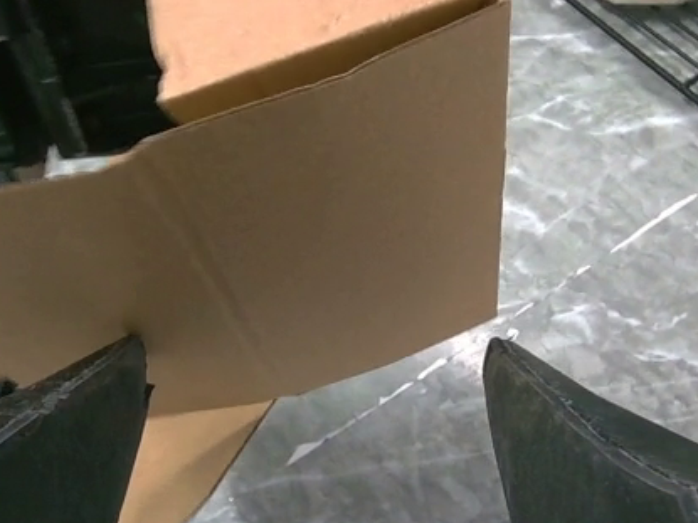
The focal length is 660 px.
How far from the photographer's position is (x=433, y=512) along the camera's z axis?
1.153 feet

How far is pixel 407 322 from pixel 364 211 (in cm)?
5.1

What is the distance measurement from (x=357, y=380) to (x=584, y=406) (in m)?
0.299

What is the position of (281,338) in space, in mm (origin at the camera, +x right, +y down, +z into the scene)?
(-17, 20, 167)

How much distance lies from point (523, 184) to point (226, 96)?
34.3 centimetres

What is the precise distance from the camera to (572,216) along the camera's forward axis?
0.408 metres

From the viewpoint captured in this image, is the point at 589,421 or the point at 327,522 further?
the point at 327,522

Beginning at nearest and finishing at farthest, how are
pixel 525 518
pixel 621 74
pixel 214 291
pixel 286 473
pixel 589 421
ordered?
pixel 589 421, pixel 525 518, pixel 214 291, pixel 286 473, pixel 621 74

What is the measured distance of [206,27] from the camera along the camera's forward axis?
0.115 metres

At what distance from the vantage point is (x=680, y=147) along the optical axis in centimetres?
40.9

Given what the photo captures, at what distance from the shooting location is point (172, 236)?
127 millimetres

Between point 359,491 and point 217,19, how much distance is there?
11.98 inches

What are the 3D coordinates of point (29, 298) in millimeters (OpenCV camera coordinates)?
(-66, 8, 134)

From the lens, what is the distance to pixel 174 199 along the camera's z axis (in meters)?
0.119

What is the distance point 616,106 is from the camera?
43.3 centimetres

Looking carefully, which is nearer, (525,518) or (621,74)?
(525,518)

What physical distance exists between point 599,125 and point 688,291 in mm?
125

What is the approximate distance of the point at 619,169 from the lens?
413 mm

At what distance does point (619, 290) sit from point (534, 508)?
0.971 feet

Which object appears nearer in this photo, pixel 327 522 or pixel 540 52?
pixel 327 522

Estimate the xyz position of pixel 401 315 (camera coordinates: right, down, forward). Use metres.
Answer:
(0.014, 0.014, 0.173)

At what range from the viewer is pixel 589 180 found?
415 millimetres

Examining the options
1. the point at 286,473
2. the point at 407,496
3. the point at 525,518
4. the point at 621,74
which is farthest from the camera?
the point at 621,74
